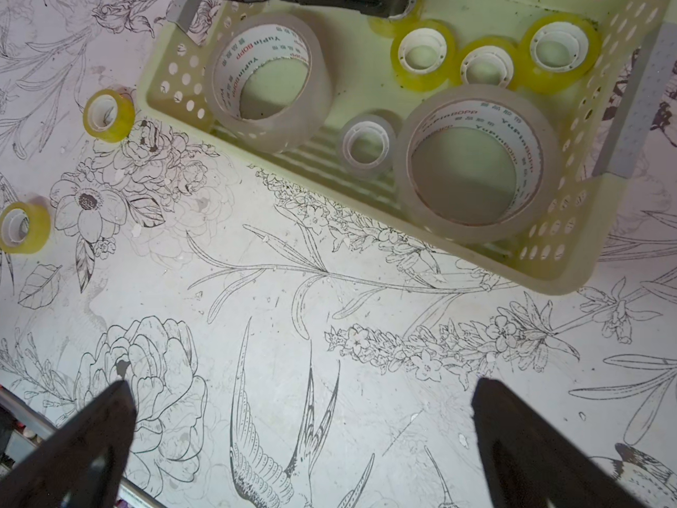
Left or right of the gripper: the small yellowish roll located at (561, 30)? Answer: From what I can see, right.
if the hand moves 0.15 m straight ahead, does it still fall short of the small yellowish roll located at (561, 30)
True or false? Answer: true
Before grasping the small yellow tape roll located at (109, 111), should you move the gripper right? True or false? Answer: false
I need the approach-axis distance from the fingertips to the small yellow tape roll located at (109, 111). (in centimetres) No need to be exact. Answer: Approx. 30 cm.
